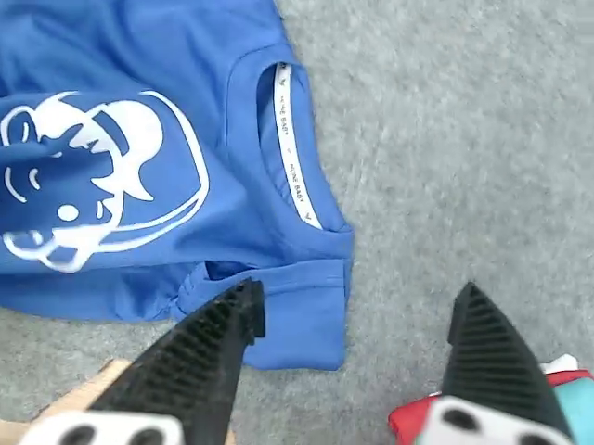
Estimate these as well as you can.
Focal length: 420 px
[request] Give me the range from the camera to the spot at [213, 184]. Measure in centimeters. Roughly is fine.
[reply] From the lens, the spot at [213, 184] is about 27 cm away.
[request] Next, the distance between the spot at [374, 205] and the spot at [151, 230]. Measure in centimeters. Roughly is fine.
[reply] The real-world distance between the spot at [374, 205] and the spot at [151, 230] is approximately 15 cm.
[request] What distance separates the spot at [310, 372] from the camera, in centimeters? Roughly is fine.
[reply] In this image, the depth of the spot at [310, 372] is roughly 29 cm.
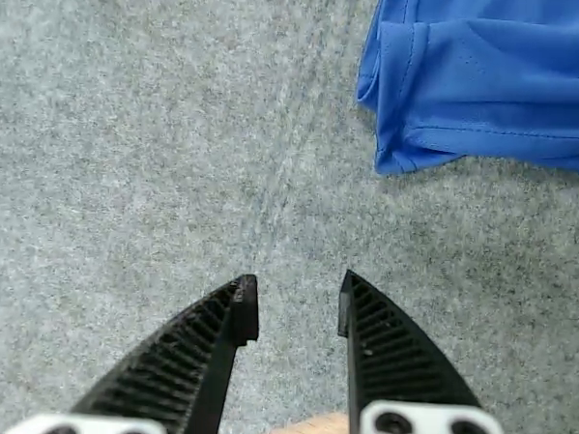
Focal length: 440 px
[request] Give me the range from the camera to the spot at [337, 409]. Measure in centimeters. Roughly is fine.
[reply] From the lens, the spot at [337, 409] is about 22 cm away.
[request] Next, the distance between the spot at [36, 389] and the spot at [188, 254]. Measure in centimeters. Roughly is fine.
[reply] The real-world distance between the spot at [36, 389] and the spot at [188, 254] is approximately 12 cm.
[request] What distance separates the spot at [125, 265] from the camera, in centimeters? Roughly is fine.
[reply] In this image, the depth of the spot at [125, 265] is roughly 24 cm.
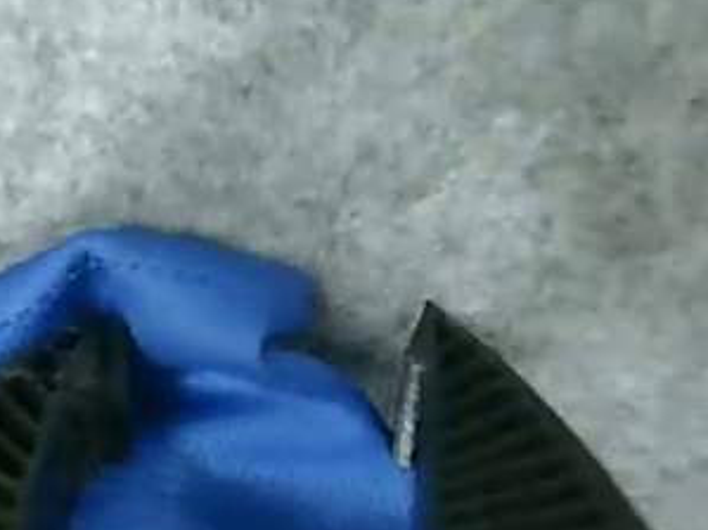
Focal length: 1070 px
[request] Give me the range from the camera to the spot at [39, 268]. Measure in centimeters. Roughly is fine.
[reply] From the lens, the spot at [39, 268] is about 11 cm away.
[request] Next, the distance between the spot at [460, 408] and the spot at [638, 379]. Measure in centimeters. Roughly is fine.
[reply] The real-world distance between the spot at [460, 408] and the spot at [638, 379] is approximately 3 cm.
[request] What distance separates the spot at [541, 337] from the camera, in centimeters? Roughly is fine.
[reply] In this image, the depth of the spot at [541, 337] is roughly 13 cm.
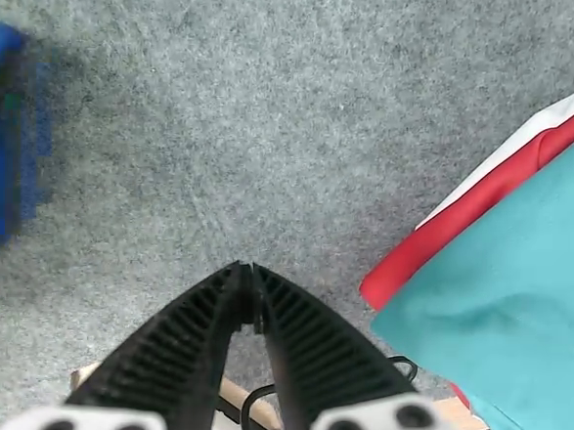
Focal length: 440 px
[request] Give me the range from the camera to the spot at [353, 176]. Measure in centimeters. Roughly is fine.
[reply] From the lens, the spot at [353, 176] is about 23 cm away.
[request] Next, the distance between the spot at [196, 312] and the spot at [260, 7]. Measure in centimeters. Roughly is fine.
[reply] The real-world distance between the spot at [196, 312] and the spot at [260, 7] is approximately 15 cm.
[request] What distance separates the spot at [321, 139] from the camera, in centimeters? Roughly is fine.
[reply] In this image, the depth of the spot at [321, 139] is roughly 22 cm.
